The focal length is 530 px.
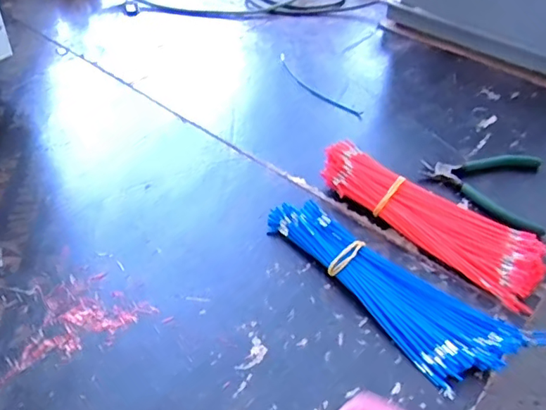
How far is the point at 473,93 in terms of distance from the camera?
2.662ft

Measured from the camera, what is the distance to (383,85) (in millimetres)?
818

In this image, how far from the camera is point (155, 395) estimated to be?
42.8cm

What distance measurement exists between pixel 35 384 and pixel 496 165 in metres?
0.560

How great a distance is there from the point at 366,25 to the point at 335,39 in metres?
0.086

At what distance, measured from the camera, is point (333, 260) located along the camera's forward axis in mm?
514

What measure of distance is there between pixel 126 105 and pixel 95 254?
10.36 inches

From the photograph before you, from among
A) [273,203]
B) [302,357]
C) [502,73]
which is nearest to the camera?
[302,357]

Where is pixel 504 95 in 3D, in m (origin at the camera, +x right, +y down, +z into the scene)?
(0.345, -0.163, 0.807)

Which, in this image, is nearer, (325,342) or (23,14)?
(325,342)

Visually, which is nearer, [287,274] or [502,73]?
[287,274]

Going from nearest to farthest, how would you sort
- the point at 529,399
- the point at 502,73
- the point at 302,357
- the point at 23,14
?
the point at 302,357 → the point at 502,73 → the point at 23,14 → the point at 529,399

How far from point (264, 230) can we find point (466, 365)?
0.761 feet

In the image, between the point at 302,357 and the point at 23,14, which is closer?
the point at 302,357

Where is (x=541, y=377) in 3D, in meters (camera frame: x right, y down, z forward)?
(0.528, 0.339, 1.068)

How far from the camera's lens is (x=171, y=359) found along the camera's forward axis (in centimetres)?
45.2

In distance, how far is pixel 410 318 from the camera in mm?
478

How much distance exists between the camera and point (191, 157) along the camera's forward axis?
649 mm

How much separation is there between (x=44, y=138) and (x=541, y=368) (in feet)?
3.301

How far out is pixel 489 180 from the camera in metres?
0.637

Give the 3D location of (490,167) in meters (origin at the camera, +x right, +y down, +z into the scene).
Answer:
(0.265, -0.046, 0.662)

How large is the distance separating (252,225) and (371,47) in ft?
1.598

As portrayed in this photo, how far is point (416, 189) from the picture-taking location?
0.580m
